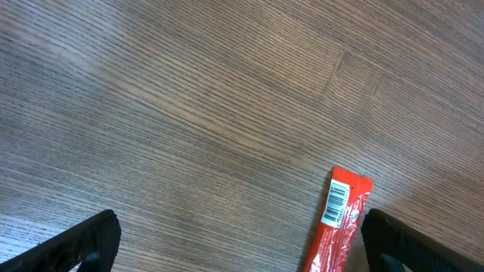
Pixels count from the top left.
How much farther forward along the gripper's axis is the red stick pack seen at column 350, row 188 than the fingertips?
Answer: 7.7 centimetres
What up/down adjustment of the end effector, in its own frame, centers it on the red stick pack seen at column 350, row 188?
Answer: 4.3 centimetres down
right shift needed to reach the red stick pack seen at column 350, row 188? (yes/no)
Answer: yes
